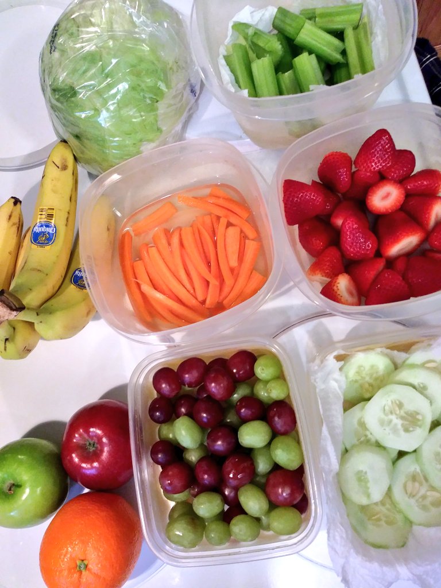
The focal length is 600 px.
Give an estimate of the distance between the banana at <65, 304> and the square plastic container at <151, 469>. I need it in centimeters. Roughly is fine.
I get 16 centimeters.
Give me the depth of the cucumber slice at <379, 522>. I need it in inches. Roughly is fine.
The cucumber slice at <379, 522> sits about 19 inches away.
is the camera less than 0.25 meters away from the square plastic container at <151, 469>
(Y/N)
N
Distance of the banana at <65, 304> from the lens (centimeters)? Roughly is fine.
That's 52 centimeters.
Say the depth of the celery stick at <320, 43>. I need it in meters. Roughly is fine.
0.51 meters.
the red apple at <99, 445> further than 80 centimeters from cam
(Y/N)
N
